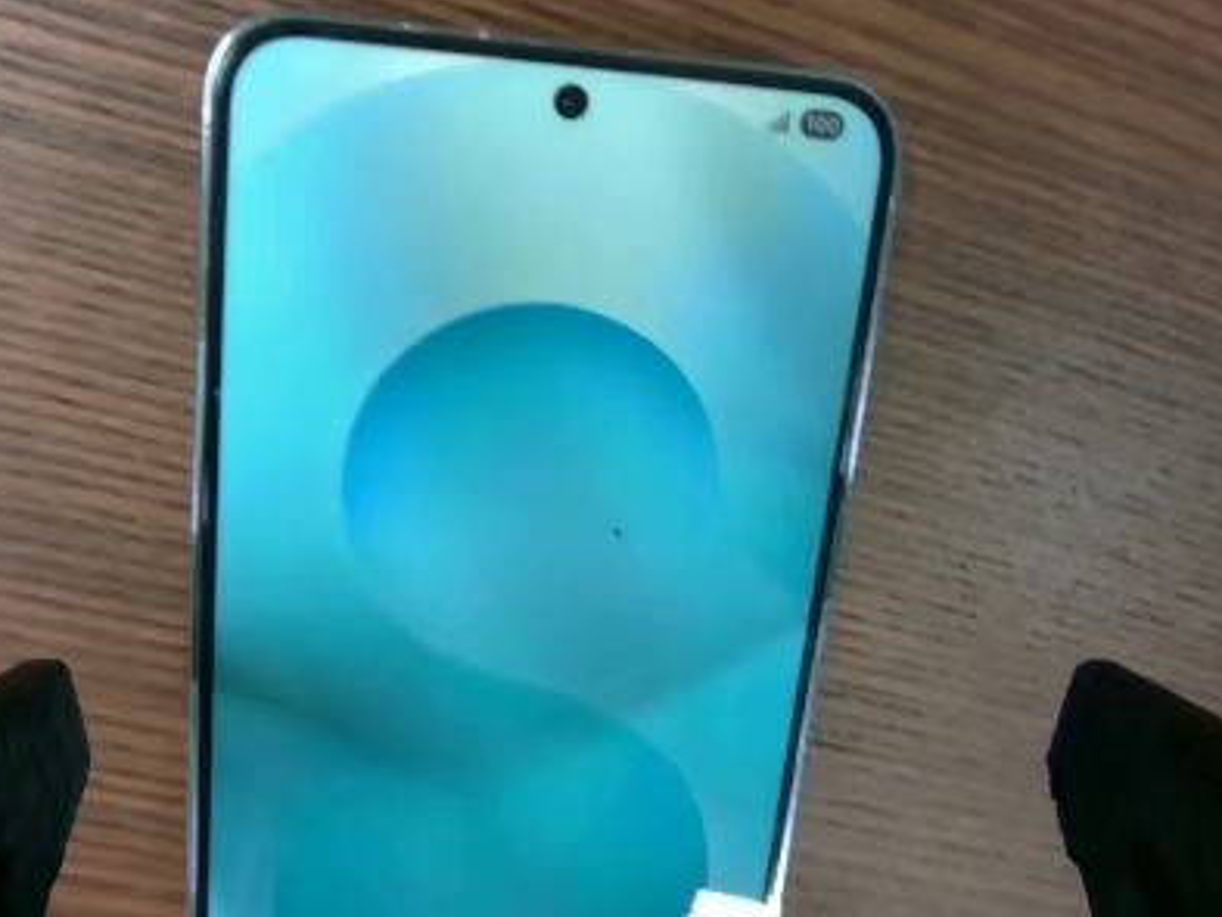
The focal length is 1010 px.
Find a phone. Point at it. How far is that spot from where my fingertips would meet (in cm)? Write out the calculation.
Where the fingertips would meet: at (569, 717), depth ~ 9.5 cm
Phone: at (548, 237), depth ~ 10.7 cm
Ahead = object depth - fingertip depth = 10.7 - 9.5 = 1.2 cm
Right of the fingertips ~ -0.2 cm
Down from the fingertips ~ -4.7 cm
Total distance = sqrt(ahead**2 + right**2 + down**2) = sqrt(1.2**2 + (-0.2)**2 + (-4.7)**2) = 4.9 cm
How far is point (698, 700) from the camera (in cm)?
12.0
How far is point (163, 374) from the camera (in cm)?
11.2
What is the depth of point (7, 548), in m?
0.113
